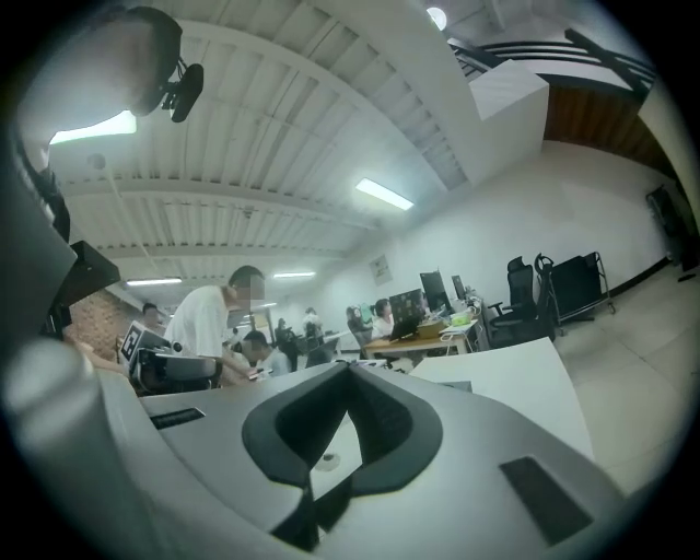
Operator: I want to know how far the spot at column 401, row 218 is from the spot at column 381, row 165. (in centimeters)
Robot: 171.8 cm
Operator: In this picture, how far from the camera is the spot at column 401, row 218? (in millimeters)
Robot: 3785 mm
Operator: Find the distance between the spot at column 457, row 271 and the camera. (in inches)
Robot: 115.9 in
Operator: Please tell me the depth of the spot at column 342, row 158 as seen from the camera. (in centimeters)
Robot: 202.5 cm
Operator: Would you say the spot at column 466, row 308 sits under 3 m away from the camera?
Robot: Yes
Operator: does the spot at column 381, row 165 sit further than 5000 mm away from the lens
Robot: No
